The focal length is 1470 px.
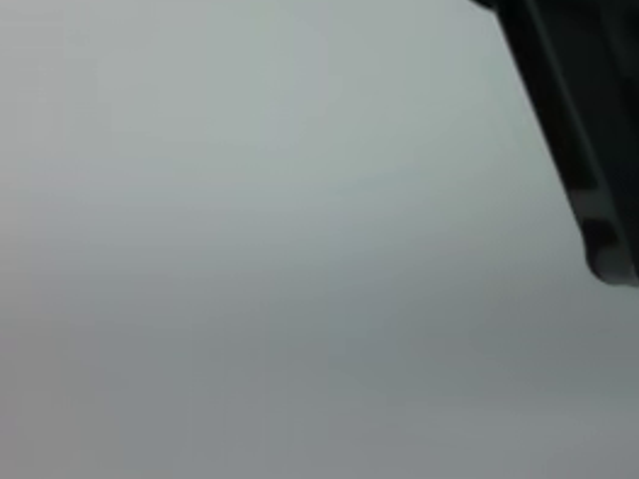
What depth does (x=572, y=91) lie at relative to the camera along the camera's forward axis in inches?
6.33

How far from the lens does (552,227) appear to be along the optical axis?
0.310 metres

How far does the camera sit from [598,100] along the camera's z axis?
16.1 cm

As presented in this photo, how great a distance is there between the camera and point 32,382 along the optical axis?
0.314 metres

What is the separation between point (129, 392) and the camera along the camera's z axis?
310 mm

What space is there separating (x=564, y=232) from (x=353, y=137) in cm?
5.2

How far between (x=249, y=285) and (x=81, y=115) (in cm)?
5.8

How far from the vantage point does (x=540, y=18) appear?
0.159m

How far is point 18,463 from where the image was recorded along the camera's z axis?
12.10 inches

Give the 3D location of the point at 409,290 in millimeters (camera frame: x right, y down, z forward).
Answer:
(19, 11, 309)

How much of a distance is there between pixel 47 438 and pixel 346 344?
6.2cm

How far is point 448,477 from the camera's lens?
0.292 m

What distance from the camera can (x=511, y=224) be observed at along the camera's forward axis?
0.312 metres

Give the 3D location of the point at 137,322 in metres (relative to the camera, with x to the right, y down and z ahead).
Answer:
(-0.037, 0.017, 0.316)

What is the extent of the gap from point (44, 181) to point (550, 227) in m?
0.111

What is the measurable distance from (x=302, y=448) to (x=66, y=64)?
10.7 cm

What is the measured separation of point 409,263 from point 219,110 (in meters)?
0.058

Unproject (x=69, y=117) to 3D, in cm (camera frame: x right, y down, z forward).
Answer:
(-5.5, -2.7, 33.8)
